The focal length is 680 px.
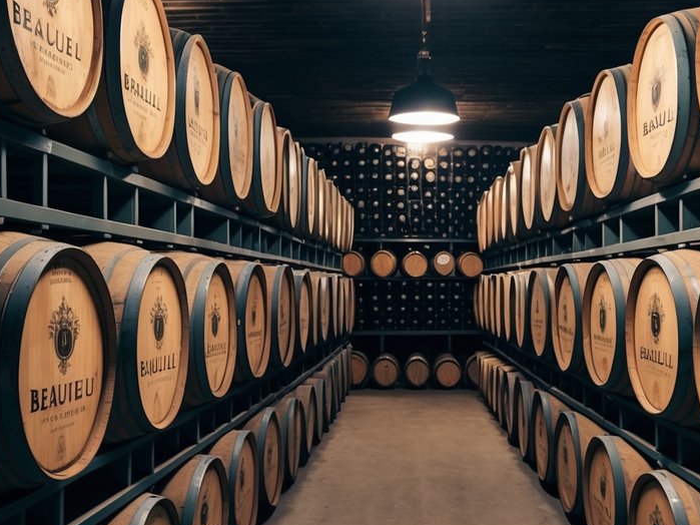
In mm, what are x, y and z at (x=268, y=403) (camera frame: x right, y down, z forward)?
(-582, 1030, 4990)

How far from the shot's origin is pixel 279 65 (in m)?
8.53

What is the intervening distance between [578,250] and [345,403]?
5.35 meters

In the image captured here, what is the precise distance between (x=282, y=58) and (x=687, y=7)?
445 cm

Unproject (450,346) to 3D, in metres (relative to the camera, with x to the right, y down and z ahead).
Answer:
(1.67, 1.39, 11.15)

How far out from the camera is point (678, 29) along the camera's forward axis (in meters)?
2.75

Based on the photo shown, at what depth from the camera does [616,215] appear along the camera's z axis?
3818 millimetres

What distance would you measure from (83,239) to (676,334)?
2345 mm

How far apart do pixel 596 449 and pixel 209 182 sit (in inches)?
98.7

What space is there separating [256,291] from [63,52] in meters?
2.28

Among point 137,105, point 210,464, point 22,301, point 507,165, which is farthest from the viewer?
point 507,165

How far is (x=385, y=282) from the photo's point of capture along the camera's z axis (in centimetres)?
1137

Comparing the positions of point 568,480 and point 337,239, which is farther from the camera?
point 337,239

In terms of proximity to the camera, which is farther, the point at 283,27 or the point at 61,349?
the point at 283,27

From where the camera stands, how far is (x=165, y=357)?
275cm

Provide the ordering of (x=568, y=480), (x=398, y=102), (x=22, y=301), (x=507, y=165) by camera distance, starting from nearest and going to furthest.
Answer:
(x=22, y=301) → (x=568, y=480) → (x=398, y=102) → (x=507, y=165)

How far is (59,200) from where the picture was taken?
3.61 meters

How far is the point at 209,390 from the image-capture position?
3224 millimetres

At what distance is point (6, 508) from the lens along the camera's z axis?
6.13 feet

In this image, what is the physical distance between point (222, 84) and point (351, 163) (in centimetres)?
757

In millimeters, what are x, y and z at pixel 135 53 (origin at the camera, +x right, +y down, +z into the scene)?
(-802, -784, 2682)

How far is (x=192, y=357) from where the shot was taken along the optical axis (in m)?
3.00

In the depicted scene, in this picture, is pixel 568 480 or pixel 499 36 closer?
pixel 568 480
